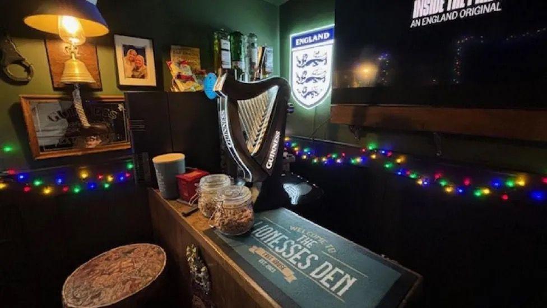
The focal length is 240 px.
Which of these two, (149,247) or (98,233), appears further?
(98,233)

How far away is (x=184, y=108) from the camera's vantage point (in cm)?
160

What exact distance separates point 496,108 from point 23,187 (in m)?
2.73

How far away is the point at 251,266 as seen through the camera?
0.79 metres

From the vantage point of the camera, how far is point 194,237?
105 centimetres

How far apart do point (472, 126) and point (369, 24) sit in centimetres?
91

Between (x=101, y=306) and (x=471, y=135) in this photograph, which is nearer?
(x=101, y=306)

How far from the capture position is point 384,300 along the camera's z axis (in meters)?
0.65

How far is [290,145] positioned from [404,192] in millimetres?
1252

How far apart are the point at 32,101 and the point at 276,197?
164 cm

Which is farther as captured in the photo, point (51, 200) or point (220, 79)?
point (51, 200)

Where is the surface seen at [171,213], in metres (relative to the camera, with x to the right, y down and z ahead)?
(-0.55, 0.32, 1.29)

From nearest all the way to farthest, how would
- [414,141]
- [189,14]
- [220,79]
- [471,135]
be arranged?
[220,79]
[471,135]
[414,141]
[189,14]

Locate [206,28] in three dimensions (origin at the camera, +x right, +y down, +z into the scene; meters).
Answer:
(-0.59, -1.11, 2.13)

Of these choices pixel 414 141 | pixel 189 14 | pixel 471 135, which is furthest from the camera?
pixel 189 14

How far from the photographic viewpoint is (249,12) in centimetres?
238

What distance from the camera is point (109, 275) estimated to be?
1296 mm

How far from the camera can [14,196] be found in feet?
4.90

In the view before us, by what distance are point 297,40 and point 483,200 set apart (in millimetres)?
1996

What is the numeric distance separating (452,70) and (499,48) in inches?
7.7

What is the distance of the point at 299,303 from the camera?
2.12 feet

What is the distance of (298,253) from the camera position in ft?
2.81

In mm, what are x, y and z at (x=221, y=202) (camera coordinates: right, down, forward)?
(-215, 200, 992)
